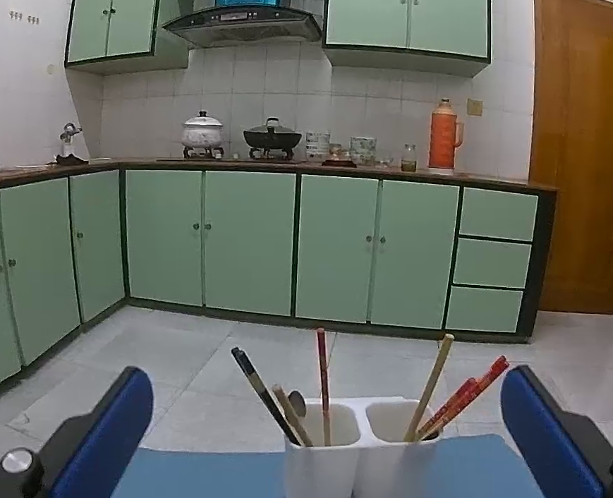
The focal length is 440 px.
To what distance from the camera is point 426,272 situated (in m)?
1.959

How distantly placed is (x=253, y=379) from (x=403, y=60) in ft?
6.737

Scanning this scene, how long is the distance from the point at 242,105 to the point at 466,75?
1313mm

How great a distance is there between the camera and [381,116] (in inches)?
92.84

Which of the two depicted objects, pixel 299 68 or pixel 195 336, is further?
pixel 299 68

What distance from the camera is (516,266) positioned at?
1.874m

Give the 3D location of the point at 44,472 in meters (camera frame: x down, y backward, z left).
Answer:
(0.047, -0.072, 0.057)

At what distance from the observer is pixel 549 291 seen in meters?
2.412

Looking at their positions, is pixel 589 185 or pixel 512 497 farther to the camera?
pixel 589 185

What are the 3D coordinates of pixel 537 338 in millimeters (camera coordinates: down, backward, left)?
(475, -2046, -1227)

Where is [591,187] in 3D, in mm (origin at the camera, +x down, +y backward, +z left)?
(-380, -2227, -1735)

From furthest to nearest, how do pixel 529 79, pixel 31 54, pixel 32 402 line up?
pixel 529 79 > pixel 31 54 > pixel 32 402

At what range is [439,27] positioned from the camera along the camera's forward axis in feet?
5.842

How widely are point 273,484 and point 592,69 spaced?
2.753 metres

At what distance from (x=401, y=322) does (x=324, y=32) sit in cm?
145.1

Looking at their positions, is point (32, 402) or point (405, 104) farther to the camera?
point (405, 104)

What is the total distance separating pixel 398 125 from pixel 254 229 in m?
1.021

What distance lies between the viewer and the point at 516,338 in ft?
6.402

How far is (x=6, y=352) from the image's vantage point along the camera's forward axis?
4.322 feet

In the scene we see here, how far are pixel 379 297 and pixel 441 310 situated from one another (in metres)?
0.307

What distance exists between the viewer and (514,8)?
6.771 ft

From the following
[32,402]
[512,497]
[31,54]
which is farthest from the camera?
[31,54]

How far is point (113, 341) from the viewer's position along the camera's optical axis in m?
1.835
